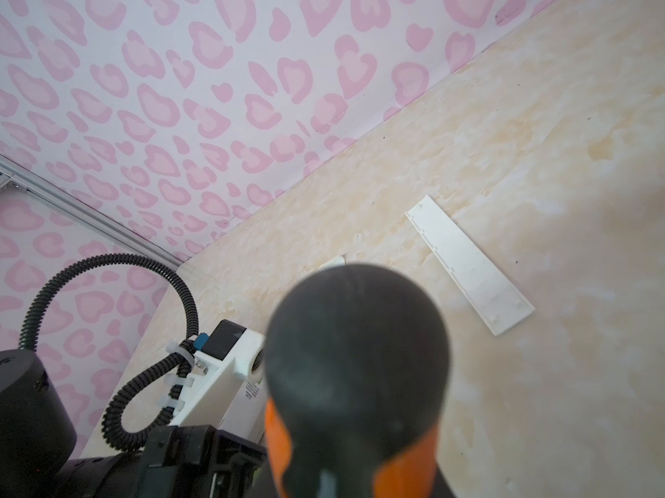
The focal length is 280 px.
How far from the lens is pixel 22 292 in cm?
63.2

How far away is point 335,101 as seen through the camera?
0.47 meters

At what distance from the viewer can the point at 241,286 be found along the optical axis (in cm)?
47.4

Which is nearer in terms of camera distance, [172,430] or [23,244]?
[172,430]

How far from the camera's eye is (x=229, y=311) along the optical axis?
0.46m

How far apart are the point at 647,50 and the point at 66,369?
1.02 meters

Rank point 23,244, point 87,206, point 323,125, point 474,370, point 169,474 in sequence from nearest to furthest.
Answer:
point 169,474 < point 474,370 < point 323,125 < point 23,244 < point 87,206

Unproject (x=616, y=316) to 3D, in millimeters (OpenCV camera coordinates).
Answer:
(154, 34, 142)

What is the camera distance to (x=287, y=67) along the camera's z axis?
1.475ft

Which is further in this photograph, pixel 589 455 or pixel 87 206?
pixel 87 206

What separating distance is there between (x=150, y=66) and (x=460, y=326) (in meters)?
0.59

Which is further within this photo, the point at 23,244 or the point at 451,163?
the point at 23,244

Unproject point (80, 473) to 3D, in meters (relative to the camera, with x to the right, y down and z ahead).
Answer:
(-0.151, 0.127, 0.175)

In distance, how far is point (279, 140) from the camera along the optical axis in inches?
21.27

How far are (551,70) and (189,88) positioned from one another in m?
0.52

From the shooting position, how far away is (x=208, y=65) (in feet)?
1.53

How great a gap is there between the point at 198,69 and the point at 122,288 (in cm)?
58.1

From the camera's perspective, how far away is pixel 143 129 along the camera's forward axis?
0.56 meters

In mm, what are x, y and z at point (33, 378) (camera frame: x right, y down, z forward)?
(-158, 64, 156)

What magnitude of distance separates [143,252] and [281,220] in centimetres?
53.2

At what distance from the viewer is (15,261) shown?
639mm

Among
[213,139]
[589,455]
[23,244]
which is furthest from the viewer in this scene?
[23,244]

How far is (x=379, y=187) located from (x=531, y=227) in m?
0.19
